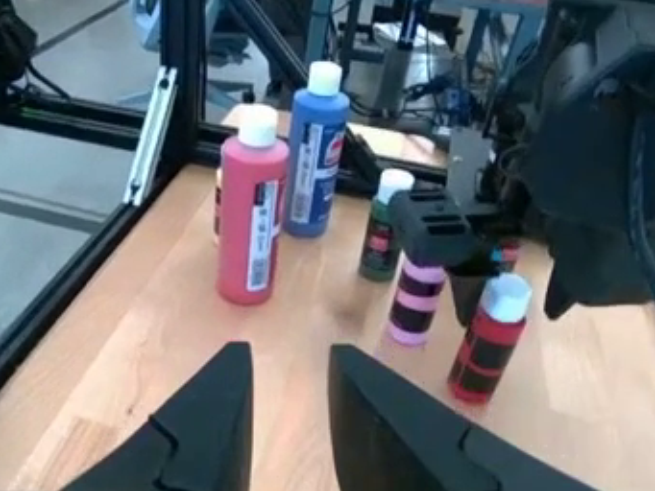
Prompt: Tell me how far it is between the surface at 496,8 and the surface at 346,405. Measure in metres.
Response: Roughly 1.854 metres.

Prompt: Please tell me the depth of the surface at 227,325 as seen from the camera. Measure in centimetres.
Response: Maybe 49.9 centimetres.

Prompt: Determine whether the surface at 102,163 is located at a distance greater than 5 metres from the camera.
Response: no

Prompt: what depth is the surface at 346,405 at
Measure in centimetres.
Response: It's about 9.4 centimetres away.

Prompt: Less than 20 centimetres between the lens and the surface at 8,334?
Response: no

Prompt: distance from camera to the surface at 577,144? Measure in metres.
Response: It's 0.265 metres away.

